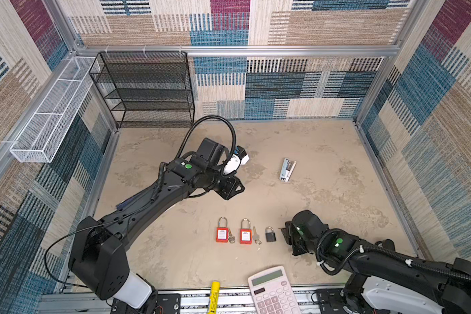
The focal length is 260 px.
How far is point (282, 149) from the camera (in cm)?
114.0
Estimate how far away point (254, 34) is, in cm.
95.3
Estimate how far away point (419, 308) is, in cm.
51.8
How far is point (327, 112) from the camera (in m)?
1.261
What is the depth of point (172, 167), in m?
0.581
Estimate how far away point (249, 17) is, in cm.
90.0
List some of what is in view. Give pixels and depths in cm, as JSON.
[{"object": "small black padlock", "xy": [271, 236], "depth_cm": 88.2}, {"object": "black mesh shelf rack", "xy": [144, 89], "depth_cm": 113.2}, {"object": "white wire mesh basket", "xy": [40, 140], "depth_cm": 71.1}, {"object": "pink calculator", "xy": [275, 295], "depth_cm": 74.7}, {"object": "grey stapler", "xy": [288, 165], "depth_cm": 104.7}]
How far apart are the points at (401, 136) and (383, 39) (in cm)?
37.9
